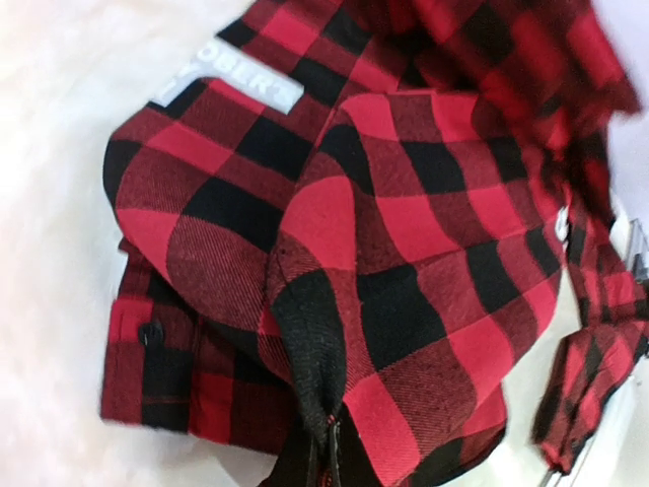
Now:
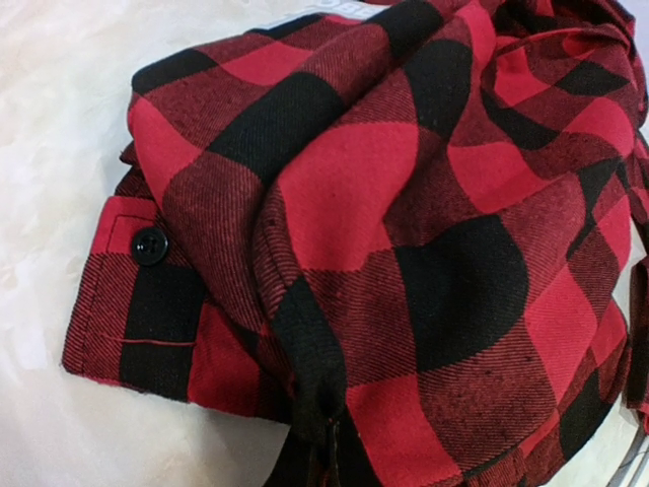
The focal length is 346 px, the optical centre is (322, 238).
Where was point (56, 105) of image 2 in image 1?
[48, 331]
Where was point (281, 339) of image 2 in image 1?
on the gripper
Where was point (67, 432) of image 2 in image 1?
out of view
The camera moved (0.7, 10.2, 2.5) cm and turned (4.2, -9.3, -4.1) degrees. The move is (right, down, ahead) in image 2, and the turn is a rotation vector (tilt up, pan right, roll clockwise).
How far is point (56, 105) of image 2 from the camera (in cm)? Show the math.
Same point in image 1: (48, 331)
Lens distortion: too large to triangulate
Depth by eye ≈ 11.1 cm
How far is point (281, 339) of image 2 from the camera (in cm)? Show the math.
Same point in image 1: it moves with the camera, so can't triangulate
Depth by eye ≈ 7.7 cm
